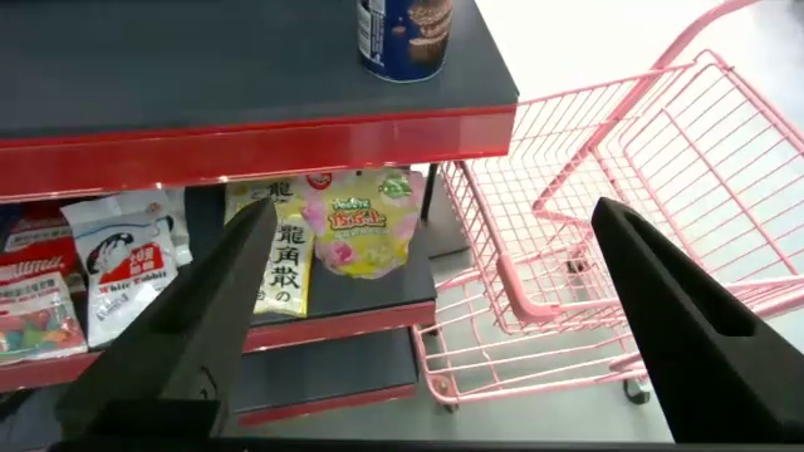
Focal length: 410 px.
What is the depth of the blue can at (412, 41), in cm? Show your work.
True size ≈ 6.2 cm
Edge pixels: (357, 41), (447, 41)
Size in pixels = 447 − 357 = 90 px
Depth = focal length × true size ÷ size in pixels = 410 × 6.2 ÷ 90 = 28.2 cm
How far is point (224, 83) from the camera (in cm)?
28.2
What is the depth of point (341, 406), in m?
0.976
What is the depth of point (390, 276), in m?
0.667
